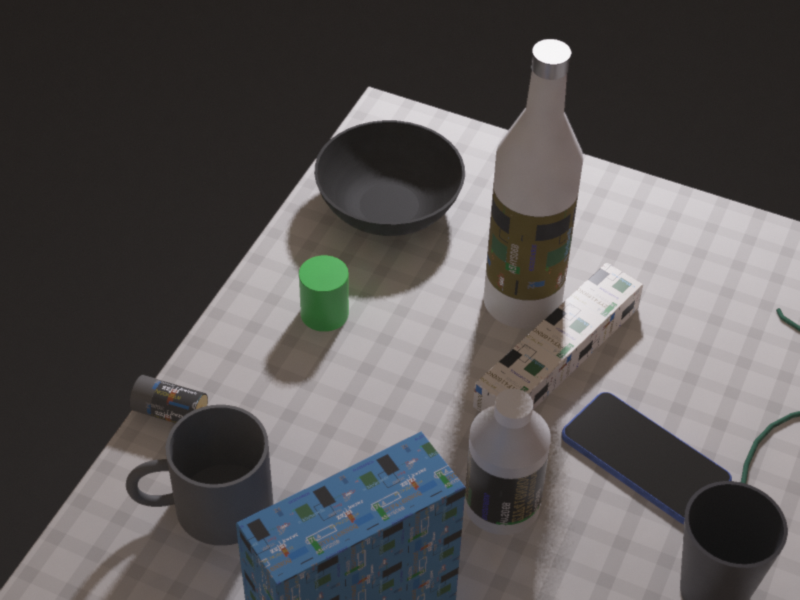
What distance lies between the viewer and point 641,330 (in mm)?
1407

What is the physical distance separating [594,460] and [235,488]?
1.057ft

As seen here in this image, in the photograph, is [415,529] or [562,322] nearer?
[415,529]

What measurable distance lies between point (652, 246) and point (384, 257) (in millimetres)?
267

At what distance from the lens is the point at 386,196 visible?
1516mm

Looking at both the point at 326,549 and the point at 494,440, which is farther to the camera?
the point at 494,440

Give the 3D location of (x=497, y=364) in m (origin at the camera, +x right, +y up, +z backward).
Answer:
(0.087, -0.058, -1.330)

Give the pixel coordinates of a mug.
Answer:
(212, 459)

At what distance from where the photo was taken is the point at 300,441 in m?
1.31

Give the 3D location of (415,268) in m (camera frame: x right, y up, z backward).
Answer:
(0.015, 0.031, -1.455)

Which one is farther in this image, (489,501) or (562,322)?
(562,322)

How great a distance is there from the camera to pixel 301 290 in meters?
1.37

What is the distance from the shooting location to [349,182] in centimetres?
151.8

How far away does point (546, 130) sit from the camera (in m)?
1.25

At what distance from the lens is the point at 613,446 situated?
1.31 meters

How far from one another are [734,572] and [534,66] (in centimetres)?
43.0

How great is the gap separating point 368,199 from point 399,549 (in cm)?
54.1

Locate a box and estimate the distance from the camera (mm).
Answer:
(563,338), 1352 mm

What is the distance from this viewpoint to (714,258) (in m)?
1.47
